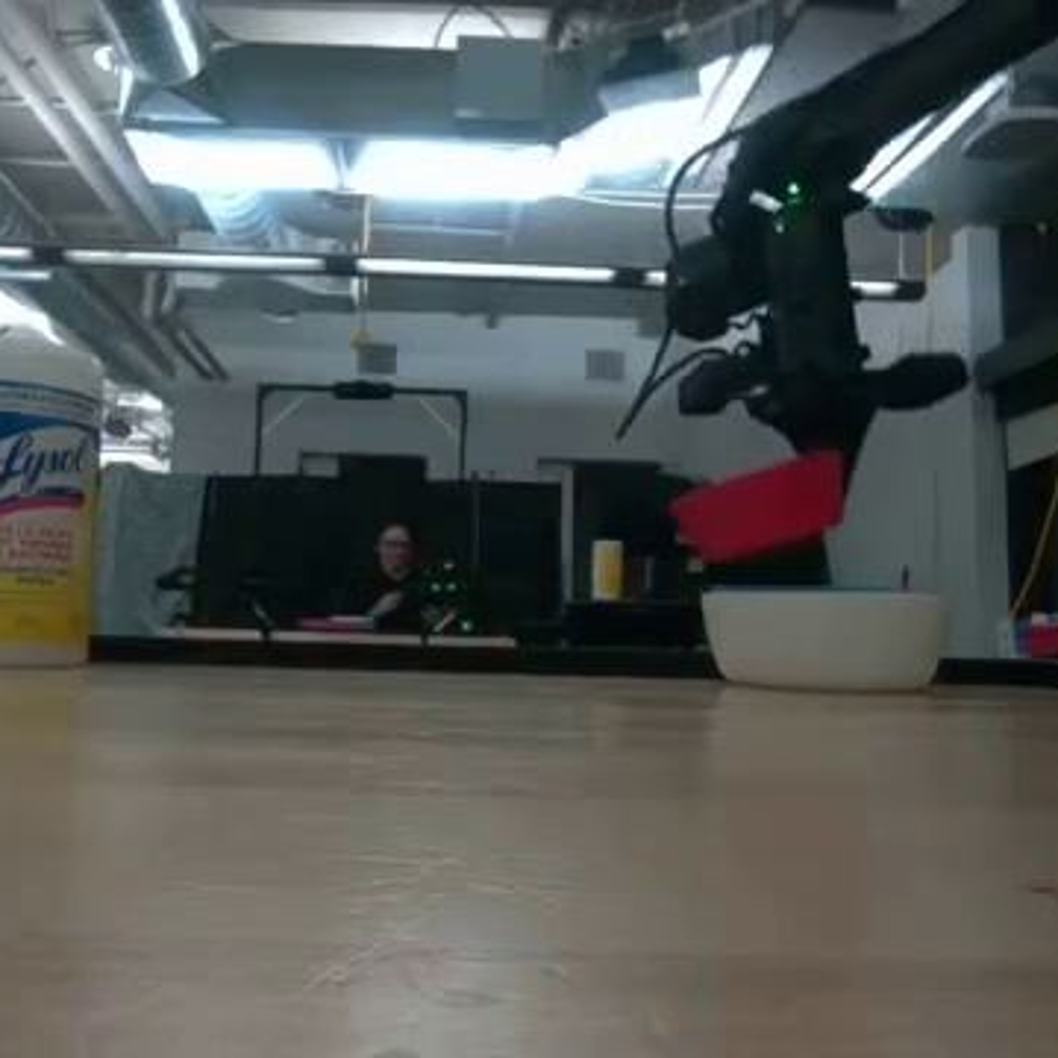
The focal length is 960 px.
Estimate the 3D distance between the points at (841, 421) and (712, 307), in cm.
13.3
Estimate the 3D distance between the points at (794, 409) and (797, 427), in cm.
3.0
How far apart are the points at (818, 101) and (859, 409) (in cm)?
21.1
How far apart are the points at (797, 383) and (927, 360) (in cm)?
8.7
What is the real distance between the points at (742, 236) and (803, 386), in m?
0.134
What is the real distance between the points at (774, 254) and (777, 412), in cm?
11.2
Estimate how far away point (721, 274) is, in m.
0.695
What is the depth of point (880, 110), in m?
0.620
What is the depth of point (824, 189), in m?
0.645
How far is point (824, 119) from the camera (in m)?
0.642
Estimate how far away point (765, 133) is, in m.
0.658
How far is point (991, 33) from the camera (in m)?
0.568
